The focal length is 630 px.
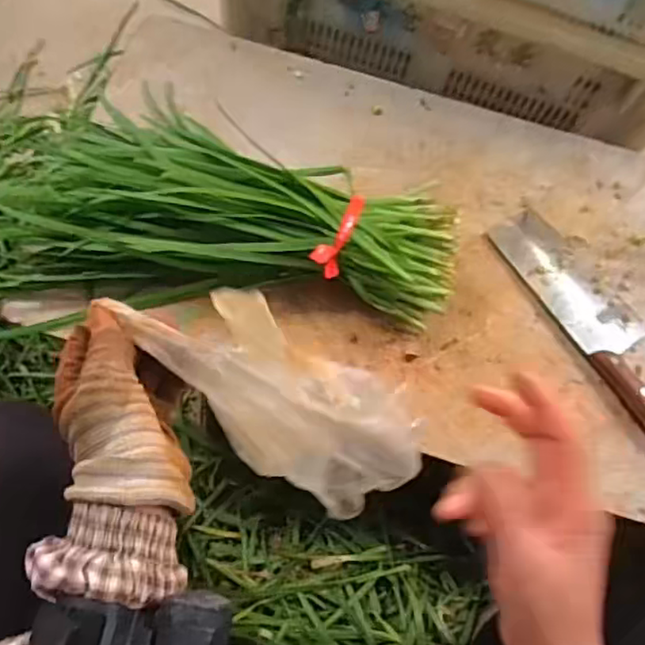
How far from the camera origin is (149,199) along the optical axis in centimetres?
57.2

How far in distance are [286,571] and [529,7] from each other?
27.13 inches

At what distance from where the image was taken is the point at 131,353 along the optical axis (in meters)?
0.350

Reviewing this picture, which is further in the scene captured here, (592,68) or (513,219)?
(592,68)

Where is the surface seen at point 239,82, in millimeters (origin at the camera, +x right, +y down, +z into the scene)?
(-98, -265, 747)

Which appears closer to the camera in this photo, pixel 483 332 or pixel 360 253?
pixel 360 253

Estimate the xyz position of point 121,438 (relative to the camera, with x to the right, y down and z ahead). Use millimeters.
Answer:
(-106, 61, 313)

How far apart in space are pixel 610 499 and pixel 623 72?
0.490m

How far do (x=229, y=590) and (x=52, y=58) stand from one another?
0.964 m

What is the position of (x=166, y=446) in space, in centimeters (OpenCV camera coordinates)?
(-8.7, 6.9, 33.3)

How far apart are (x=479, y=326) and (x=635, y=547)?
0.358 m

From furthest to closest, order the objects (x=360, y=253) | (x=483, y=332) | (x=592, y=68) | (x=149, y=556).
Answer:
(x=592, y=68) > (x=483, y=332) > (x=360, y=253) > (x=149, y=556)

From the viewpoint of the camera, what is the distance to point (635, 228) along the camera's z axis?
73.6cm

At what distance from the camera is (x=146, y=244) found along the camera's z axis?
565 mm

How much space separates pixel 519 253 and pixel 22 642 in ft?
1.922

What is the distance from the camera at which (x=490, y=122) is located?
2.578 ft

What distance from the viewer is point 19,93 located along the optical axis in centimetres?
108.5

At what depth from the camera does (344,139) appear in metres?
0.742

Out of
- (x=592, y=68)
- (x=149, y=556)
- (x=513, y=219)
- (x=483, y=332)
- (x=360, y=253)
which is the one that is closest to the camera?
(x=149, y=556)

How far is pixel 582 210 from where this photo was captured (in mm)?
736

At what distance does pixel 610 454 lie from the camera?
615 millimetres

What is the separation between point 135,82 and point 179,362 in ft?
1.582

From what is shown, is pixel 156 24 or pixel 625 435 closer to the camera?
pixel 625 435
